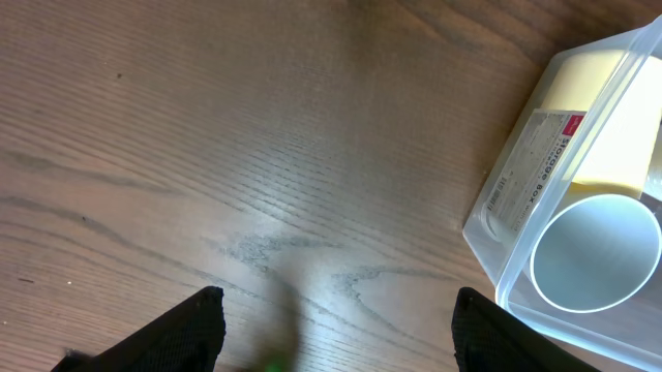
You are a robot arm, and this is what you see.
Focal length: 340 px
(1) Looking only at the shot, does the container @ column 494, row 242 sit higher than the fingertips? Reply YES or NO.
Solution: YES.
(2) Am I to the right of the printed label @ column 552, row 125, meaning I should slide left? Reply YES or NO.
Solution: NO
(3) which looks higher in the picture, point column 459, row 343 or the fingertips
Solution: In the picture, the fingertips appear higher than point column 459, row 343.
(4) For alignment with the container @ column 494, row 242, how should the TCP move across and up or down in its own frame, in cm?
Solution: Move the gripper 10.8 cm to the right and 5.9 cm down.
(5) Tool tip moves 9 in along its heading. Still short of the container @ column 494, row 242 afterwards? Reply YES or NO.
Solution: NO
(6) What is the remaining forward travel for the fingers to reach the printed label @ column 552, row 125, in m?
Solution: It's 0.134 m.
